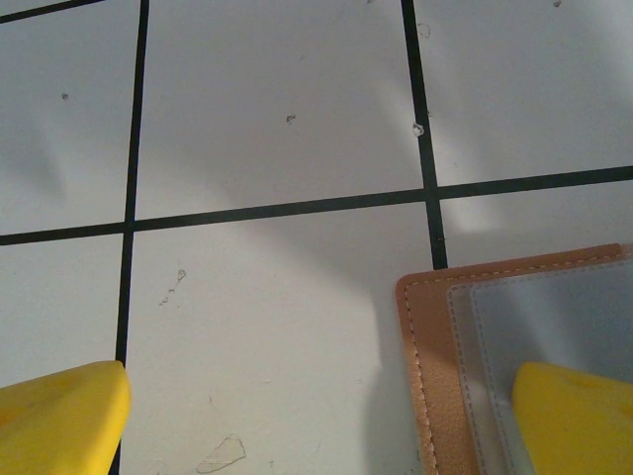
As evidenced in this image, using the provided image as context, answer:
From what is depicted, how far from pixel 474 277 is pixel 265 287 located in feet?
0.196

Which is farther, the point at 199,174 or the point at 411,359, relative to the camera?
the point at 199,174

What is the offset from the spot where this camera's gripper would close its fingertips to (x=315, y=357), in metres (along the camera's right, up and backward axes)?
(-0.001, 0.001, -0.017)

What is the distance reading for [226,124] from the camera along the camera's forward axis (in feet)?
0.440

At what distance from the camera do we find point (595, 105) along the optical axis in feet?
0.363

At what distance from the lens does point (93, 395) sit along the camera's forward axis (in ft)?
0.264

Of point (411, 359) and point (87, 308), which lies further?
point (87, 308)

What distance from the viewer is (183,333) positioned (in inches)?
4.74

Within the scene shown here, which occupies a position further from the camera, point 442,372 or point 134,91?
point 134,91

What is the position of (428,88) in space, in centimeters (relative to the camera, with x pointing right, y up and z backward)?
(3.6, 4.7, -12.2)

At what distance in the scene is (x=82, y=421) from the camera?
7.7 cm

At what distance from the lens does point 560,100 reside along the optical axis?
11.3 cm

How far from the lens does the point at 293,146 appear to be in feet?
0.417

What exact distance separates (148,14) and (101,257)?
0.097 metres

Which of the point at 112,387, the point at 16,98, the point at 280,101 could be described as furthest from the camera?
the point at 16,98

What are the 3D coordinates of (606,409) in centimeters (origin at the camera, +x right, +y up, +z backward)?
(5.2, -3.0, -6.9)

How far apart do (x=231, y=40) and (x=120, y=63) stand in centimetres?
4.6

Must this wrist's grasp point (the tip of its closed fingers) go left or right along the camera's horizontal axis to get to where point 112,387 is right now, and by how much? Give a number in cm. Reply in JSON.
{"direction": "left", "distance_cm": 4.7}

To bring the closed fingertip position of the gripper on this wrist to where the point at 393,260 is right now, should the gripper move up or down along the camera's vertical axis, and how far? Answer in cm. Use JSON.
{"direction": "up", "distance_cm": 2.8}

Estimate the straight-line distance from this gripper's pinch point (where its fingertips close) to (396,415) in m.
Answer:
0.026

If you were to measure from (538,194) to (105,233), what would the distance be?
0.452 feet

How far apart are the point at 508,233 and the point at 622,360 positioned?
0.040 metres

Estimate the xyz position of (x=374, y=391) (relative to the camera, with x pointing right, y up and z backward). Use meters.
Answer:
(0.016, -0.041, -0.106)

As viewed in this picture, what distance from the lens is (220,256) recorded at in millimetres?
124

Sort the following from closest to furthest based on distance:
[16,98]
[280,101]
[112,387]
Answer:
1. [112,387]
2. [280,101]
3. [16,98]

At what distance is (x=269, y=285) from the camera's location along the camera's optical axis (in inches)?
4.66
